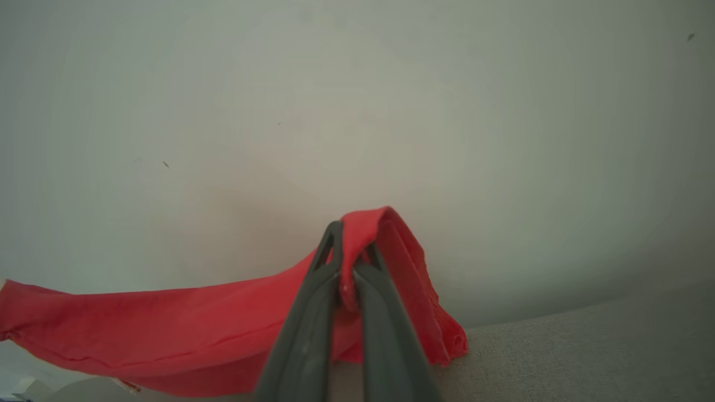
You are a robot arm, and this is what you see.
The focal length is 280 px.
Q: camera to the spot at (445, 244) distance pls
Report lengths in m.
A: 0.333 m
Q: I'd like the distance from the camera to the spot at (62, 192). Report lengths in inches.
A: 12.2 in
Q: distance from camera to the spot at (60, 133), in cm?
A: 27.5 cm
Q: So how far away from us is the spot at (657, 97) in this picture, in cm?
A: 24.1 cm
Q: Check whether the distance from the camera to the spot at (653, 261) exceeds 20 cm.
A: yes
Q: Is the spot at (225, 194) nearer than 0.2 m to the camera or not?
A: no
